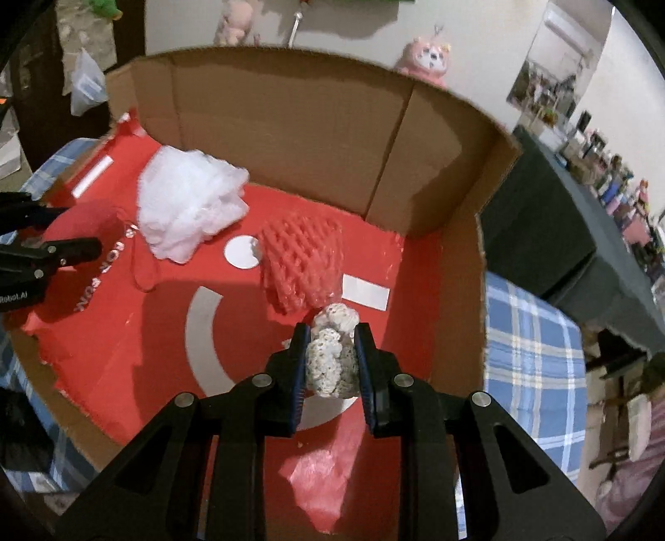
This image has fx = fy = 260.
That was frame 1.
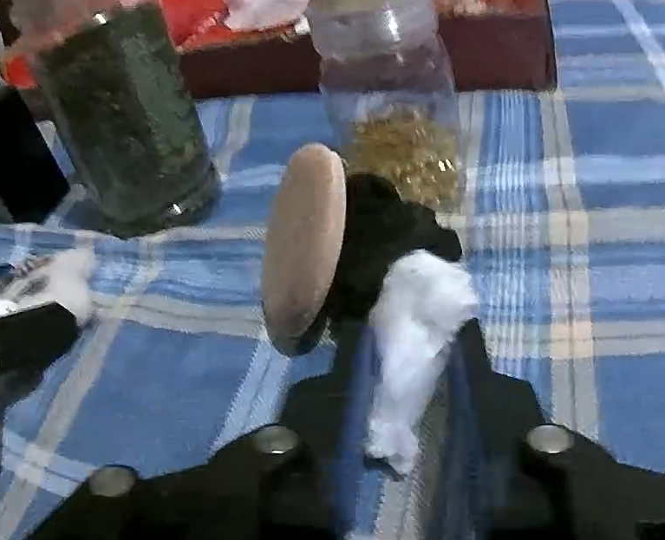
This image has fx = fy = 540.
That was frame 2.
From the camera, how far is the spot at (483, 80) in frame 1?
62.2 centimetres
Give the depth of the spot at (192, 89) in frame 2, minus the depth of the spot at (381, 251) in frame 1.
5.0 centimetres
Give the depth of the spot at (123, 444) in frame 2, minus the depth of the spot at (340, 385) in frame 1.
4.6 centimetres
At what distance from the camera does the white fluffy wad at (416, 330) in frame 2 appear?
11.7 centimetres
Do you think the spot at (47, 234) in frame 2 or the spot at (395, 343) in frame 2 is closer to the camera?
The spot at (395, 343) in frame 2
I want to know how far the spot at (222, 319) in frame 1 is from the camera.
16.4 centimetres
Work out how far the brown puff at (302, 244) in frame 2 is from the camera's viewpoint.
13.5 centimetres
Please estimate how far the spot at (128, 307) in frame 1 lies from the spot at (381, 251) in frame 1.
21.7 centimetres
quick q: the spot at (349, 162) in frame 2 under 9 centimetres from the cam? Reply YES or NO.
NO
